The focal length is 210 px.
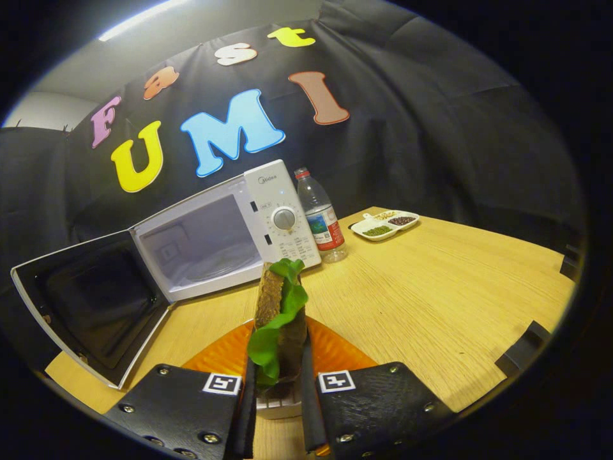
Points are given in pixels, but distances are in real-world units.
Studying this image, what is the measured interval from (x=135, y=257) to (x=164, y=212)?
0.456 feet

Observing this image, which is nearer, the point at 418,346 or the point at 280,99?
the point at 418,346

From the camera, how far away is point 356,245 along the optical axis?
1.583 feet

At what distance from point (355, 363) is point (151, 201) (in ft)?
2.918

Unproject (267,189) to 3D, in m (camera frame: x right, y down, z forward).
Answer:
(-0.069, -0.085, 0.370)

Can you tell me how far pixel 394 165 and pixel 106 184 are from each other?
125.2 centimetres

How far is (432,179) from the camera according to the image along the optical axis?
0.702m

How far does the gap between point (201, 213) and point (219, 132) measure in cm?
42.7

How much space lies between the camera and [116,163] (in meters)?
0.602

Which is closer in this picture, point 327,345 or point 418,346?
point 327,345

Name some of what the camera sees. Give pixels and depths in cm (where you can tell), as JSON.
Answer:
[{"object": "upright sandwich", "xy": [279, 319]}, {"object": "wooden table", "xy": [440, 306], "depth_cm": 19.6}, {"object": "open microwave", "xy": [223, 236]}, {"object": "orange plate", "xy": [223, 354], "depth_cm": 8.5}]

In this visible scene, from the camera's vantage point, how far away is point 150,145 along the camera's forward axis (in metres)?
0.610

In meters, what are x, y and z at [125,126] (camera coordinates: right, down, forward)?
(-0.829, -0.594, 0.586)

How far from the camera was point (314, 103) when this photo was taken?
2.074 feet

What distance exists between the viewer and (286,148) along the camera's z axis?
662mm

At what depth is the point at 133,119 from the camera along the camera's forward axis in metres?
0.585

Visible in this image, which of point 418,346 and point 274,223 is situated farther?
point 274,223

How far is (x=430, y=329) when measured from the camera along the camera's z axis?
0.562 feet
